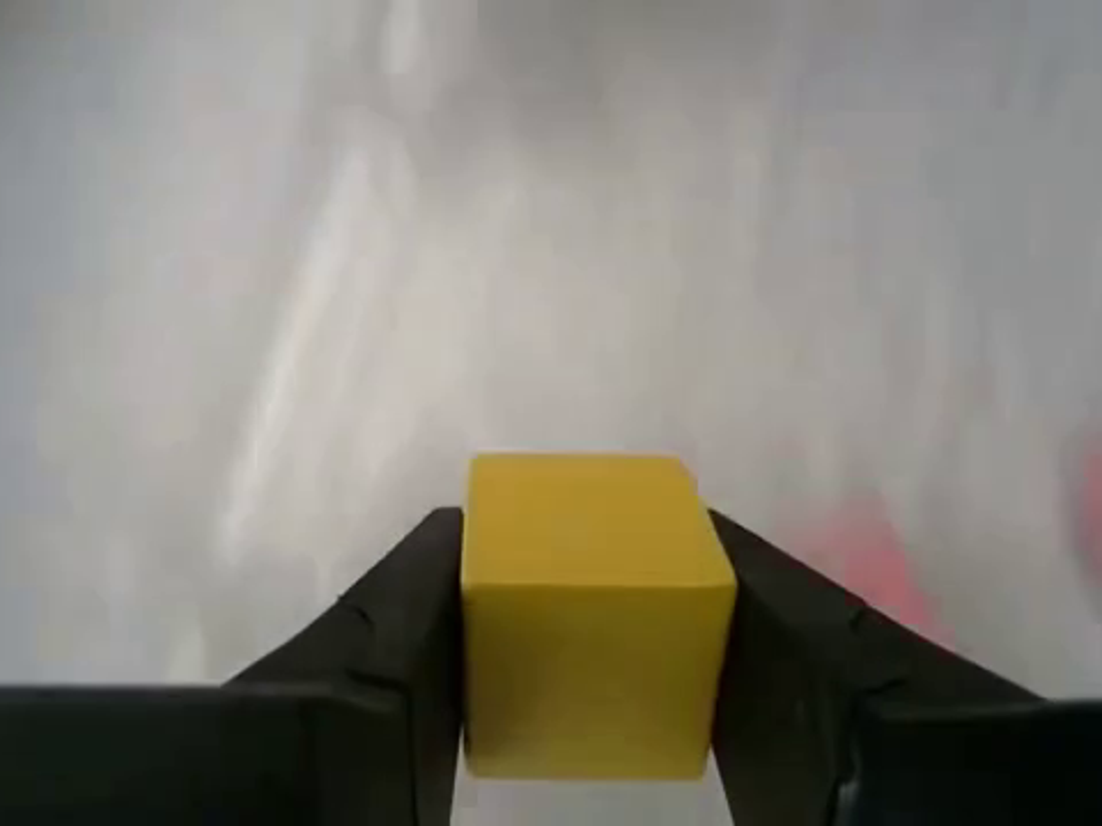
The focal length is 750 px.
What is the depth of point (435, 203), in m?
0.16
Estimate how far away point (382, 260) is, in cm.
16.2
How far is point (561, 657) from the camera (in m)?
0.08
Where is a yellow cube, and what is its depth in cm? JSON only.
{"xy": [588, 609], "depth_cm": 7.9}
